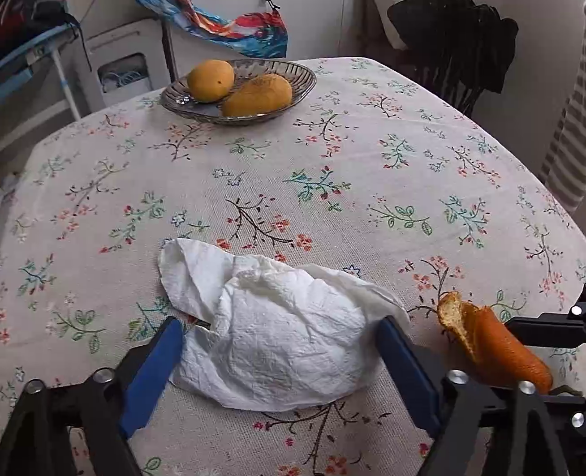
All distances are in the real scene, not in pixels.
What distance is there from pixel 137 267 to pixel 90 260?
0.036 m

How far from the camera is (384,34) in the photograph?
982mm

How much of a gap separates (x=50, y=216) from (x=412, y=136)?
30.5 cm

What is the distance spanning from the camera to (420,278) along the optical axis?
135 millimetres

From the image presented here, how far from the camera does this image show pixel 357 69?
311 mm

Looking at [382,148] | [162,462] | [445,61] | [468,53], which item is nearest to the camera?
[162,462]

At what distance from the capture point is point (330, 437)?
0.088 metres

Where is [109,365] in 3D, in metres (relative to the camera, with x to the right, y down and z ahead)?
(-0.084, 0.059, 0.097)

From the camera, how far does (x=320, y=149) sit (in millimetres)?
196

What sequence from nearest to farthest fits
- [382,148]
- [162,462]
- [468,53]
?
[162,462] → [382,148] → [468,53]

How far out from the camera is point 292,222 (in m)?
0.153

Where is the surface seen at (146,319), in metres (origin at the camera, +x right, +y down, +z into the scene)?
(-0.069, 0.039, 0.113)

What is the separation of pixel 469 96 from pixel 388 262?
3.634ft

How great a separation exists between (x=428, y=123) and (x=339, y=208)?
6.45 inches

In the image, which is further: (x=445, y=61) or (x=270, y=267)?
(x=445, y=61)

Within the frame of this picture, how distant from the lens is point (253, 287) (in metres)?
0.109

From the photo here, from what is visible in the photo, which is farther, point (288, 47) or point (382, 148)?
point (288, 47)

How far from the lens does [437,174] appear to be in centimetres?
18.8

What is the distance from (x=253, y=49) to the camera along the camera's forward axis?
89.6 cm

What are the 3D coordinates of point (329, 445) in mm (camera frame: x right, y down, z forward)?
(16, 82, 86)

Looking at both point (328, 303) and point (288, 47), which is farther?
point (288, 47)

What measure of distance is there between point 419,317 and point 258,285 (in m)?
0.080

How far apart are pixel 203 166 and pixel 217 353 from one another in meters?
0.129
